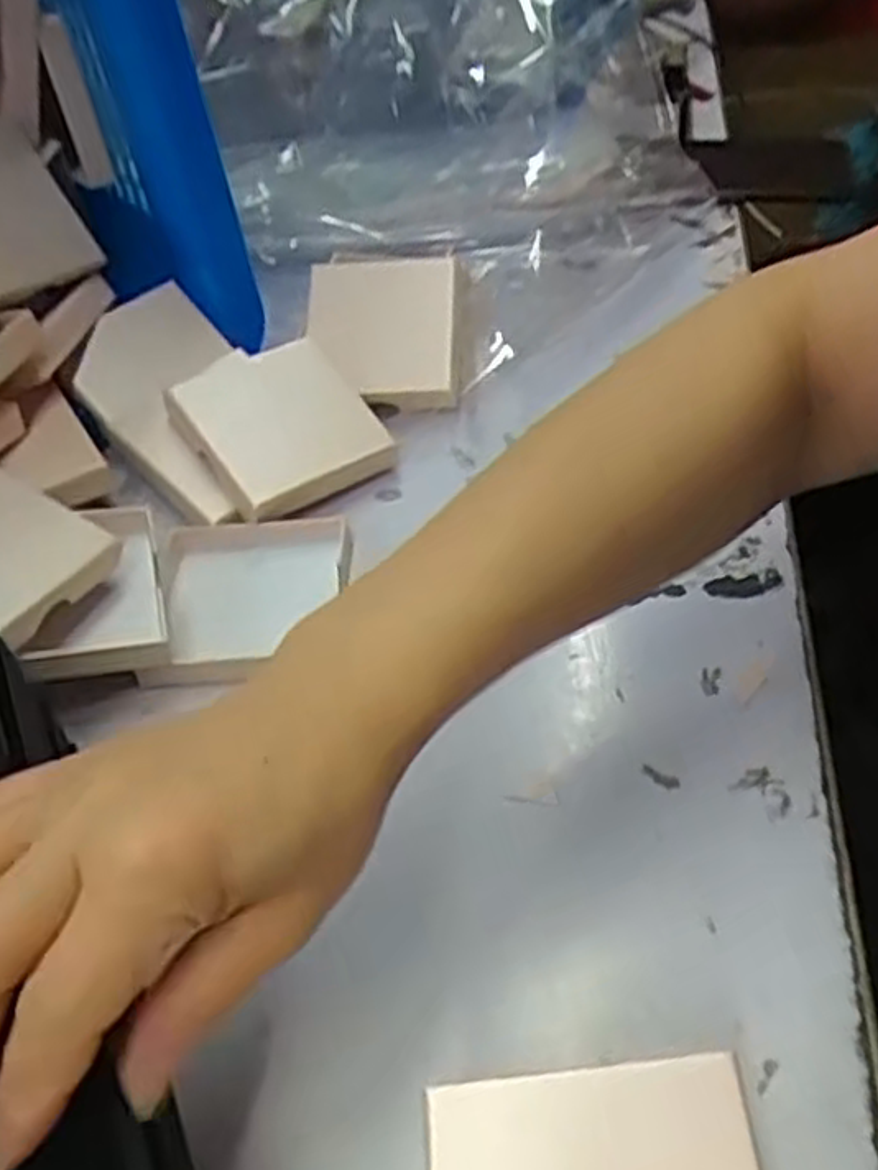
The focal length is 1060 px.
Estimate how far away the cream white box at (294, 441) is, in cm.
49.3
